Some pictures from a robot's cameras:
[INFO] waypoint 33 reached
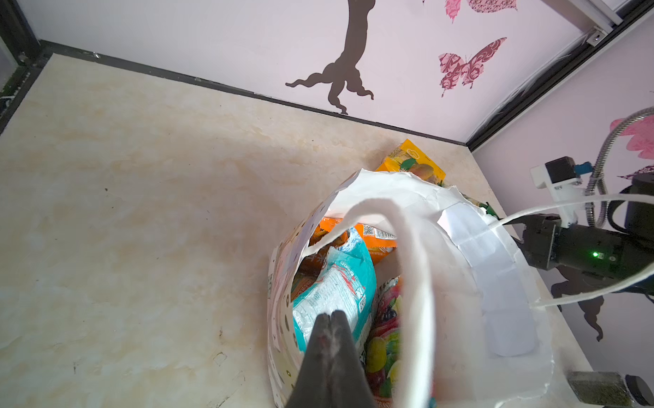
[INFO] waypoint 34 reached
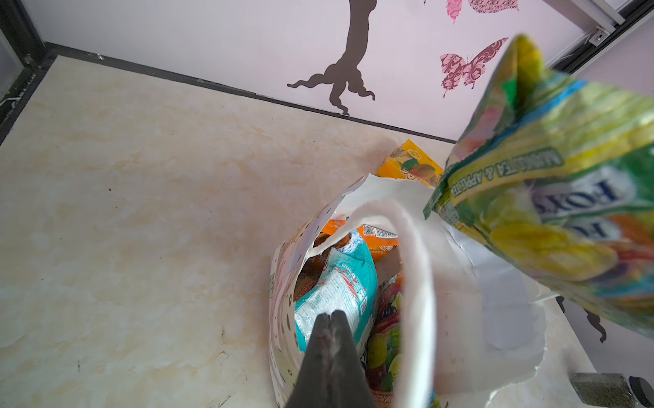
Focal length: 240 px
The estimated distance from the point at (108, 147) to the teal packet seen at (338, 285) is 41.7cm.
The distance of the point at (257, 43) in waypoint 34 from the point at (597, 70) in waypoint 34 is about 87.9cm.
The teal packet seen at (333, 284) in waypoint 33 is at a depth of 20.1cm.
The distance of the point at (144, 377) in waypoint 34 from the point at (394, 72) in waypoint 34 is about 72.6cm.
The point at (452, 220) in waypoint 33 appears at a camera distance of 24.1cm.
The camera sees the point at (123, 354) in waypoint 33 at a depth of 27.7cm.
